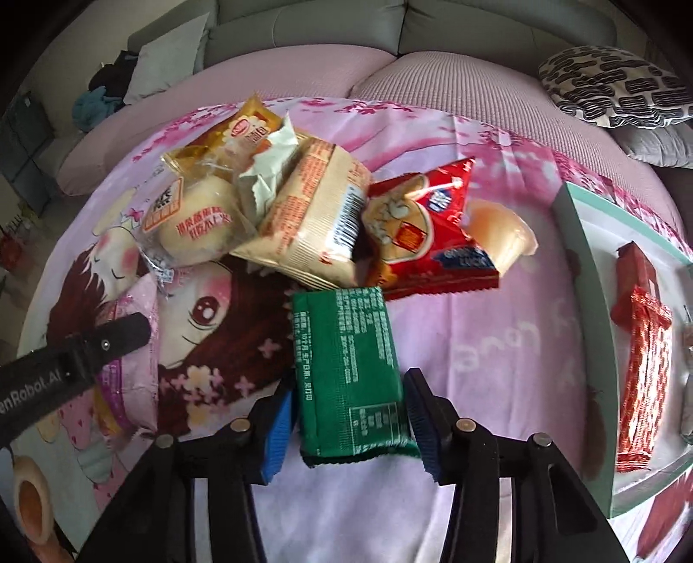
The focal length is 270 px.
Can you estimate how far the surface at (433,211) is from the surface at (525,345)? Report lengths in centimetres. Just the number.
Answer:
8.8
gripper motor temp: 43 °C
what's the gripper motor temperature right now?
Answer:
43 °C
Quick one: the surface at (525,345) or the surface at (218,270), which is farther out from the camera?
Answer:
surface at (218,270)
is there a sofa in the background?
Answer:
Yes, there is.
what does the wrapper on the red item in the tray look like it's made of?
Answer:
It looks like shiny plastic or foil film.
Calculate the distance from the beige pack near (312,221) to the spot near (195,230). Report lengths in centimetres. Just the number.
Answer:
6.2
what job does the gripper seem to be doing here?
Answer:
Picking up packaged snacks, maybe sorting them into the tray.
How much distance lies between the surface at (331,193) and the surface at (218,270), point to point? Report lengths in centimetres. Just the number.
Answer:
8.8
